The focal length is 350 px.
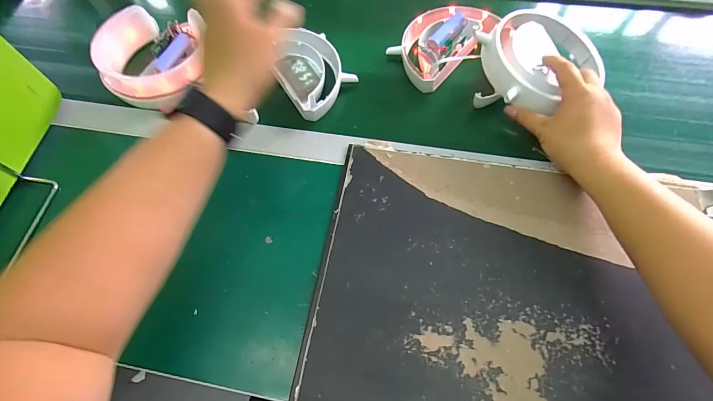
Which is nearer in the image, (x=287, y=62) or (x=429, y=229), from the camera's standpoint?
(x=429, y=229)

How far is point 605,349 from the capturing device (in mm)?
314

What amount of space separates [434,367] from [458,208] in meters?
0.16

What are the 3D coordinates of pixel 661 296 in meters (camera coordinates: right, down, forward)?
(0.241, 0.076, 0.276)

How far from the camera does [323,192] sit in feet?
1.32

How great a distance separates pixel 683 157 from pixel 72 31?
3.235 ft

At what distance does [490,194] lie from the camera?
38.4 centimetres

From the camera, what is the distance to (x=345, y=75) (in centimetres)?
46.0

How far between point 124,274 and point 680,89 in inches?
25.76

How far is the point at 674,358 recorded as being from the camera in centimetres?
30.5

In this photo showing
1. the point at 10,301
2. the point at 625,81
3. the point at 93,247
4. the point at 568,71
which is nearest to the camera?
the point at 10,301

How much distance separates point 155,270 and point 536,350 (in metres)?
0.34

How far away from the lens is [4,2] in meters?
0.57

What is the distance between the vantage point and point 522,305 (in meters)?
0.33

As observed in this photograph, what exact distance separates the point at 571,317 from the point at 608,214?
102 millimetres

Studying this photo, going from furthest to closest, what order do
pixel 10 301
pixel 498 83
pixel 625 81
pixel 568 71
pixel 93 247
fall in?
pixel 625 81, pixel 498 83, pixel 568 71, pixel 93 247, pixel 10 301

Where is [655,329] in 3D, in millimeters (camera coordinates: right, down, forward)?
(270, 116, 316)

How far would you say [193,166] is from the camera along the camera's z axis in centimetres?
29.3

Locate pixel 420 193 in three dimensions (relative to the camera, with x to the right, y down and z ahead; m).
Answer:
(0.071, -0.007, 0.387)

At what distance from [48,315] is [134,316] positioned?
5.9 cm

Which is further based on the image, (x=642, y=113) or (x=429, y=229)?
(x=642, y=113)

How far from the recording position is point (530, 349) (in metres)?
0.32

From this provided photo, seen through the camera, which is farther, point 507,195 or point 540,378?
point 507,195
